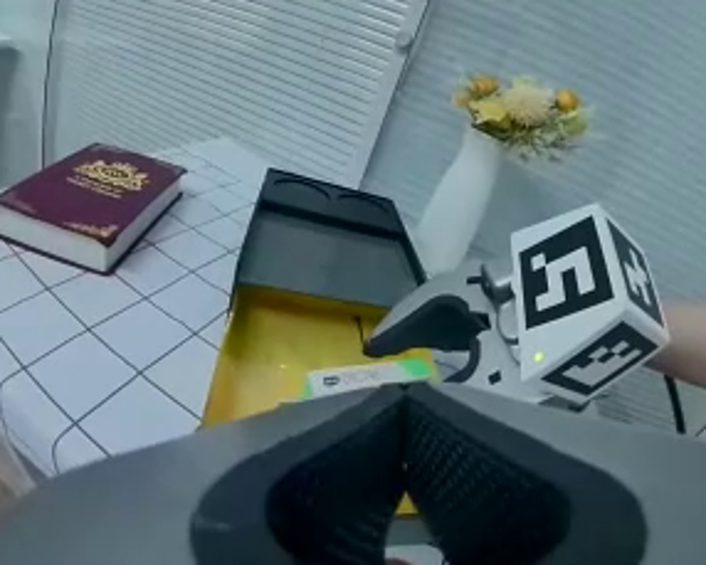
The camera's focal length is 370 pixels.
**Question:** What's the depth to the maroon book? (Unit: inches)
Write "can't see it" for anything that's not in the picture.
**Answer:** 14.8

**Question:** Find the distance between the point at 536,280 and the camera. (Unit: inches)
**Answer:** 7.5

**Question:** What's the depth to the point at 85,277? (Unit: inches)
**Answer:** 13.9

